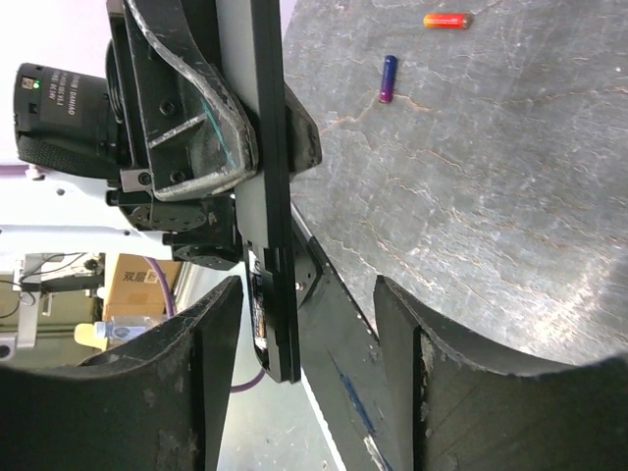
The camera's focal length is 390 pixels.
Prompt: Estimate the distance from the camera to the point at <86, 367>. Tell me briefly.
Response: I'd say 2.5in.

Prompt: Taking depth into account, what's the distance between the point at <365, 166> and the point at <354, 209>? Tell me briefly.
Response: Estimated: 1.7in.

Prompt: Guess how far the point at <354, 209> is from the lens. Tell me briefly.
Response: 15.4in or so.

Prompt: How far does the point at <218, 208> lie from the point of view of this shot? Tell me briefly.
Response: Somewhere near 16.3in.

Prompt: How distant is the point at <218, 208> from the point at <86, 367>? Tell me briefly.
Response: About 14.2in apart.

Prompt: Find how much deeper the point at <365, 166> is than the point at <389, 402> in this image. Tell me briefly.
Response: It's 2.3in farther away.

